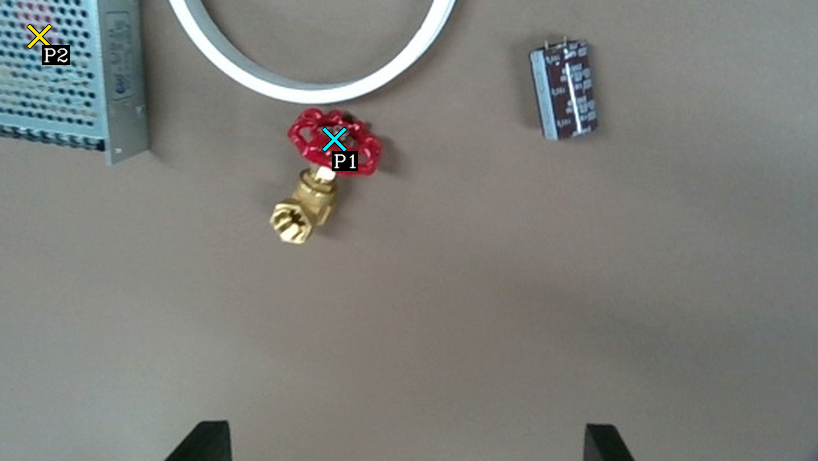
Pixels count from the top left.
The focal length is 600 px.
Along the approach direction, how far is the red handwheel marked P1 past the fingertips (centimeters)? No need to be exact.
17
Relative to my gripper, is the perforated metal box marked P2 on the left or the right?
left
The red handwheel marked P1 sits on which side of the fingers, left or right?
left
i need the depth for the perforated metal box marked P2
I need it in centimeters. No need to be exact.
32
